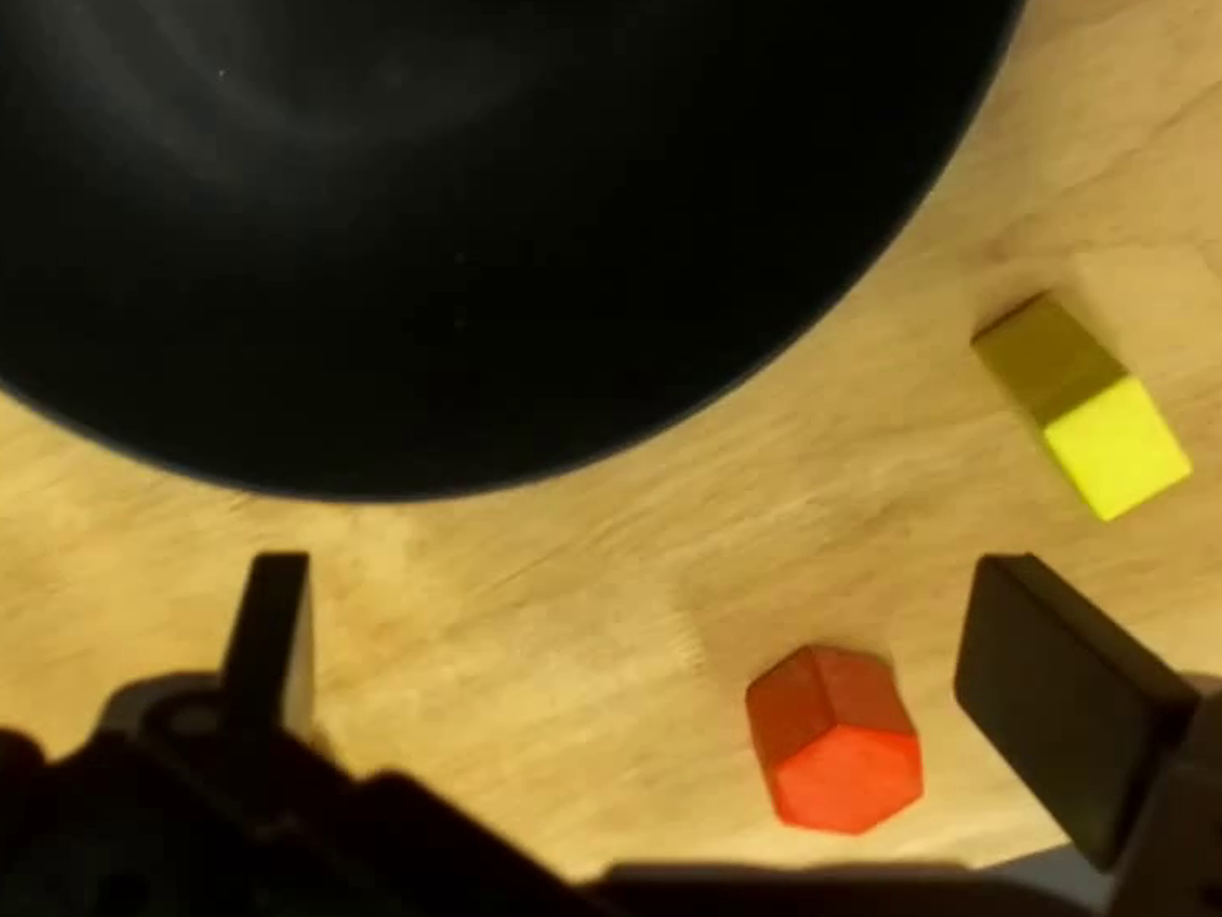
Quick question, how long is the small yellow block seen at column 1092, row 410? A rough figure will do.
4 cm
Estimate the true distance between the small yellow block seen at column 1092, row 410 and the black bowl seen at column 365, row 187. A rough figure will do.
14 cm
